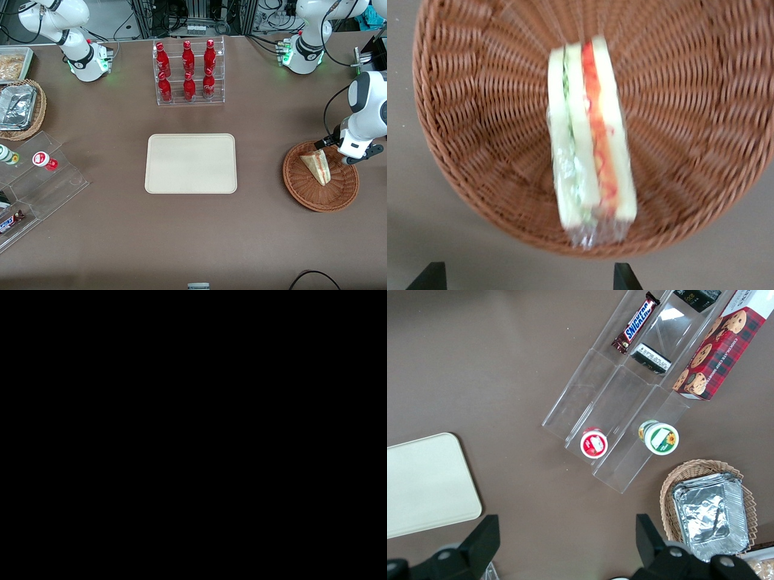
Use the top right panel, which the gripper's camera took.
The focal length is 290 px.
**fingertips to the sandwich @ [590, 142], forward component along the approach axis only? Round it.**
About 0.04 m.

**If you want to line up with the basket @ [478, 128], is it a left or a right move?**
Left.

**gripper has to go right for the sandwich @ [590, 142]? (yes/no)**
Yes.

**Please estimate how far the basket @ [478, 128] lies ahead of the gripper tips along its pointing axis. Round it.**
About 0.13 m.

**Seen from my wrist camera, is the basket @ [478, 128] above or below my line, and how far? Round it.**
Up: 0.08 m.

